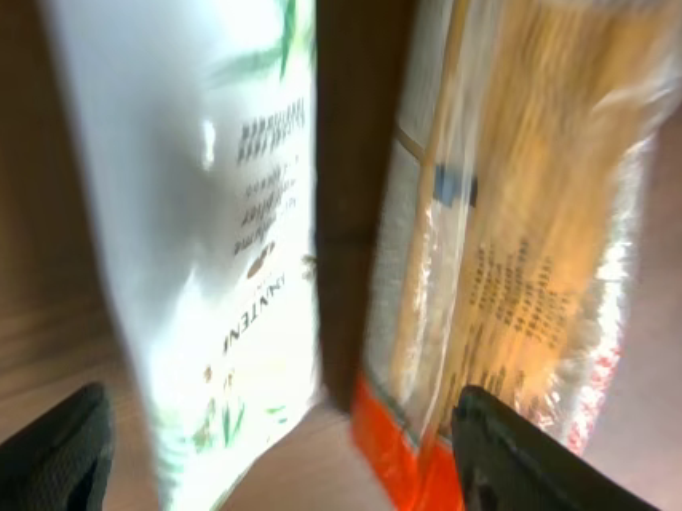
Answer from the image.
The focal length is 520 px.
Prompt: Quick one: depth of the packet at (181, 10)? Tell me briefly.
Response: I'd say 12.2 cm.

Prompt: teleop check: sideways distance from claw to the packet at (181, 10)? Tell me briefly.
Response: For the packet at (181, 10): 2.4 cm to the left.

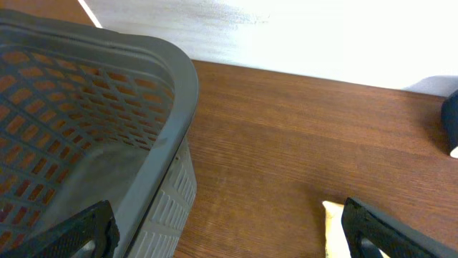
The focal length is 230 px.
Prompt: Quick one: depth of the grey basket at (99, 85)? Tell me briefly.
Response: I'd say 30.4 cm.

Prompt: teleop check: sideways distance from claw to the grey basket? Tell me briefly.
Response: For the grey basket: 17.1 cm to the left.

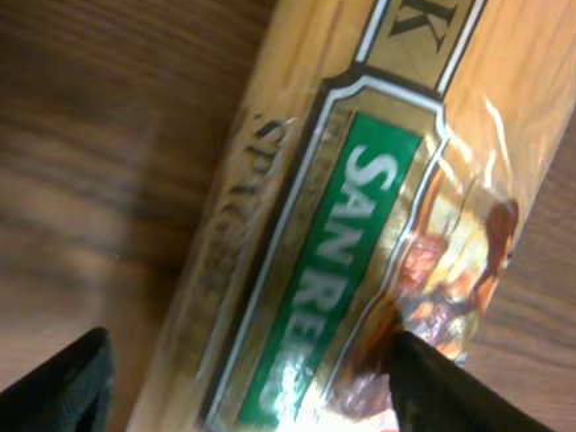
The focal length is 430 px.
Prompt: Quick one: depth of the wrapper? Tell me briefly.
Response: I'd say 7.7 cm.

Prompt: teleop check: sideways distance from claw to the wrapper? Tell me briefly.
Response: For the wrapper: 3.3 cm to the right.

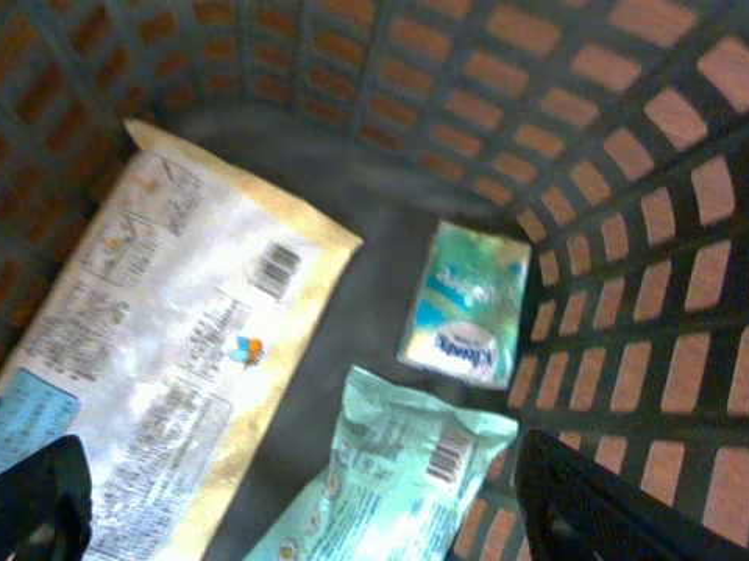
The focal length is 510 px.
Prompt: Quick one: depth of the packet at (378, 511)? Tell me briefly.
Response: I'd say 22.1 cm.

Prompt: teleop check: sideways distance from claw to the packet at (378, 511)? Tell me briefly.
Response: For the packet at (378, 511): 3.2 cm to the right.

